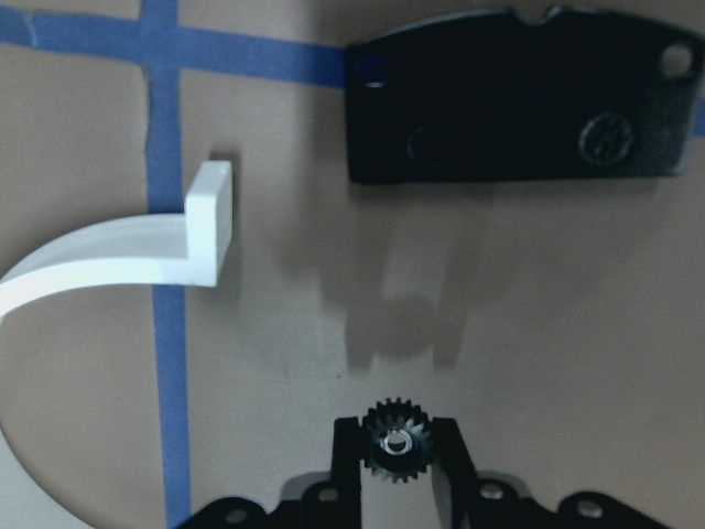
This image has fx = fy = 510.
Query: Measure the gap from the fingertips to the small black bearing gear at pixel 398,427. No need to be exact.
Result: Close to 2 centimeters.
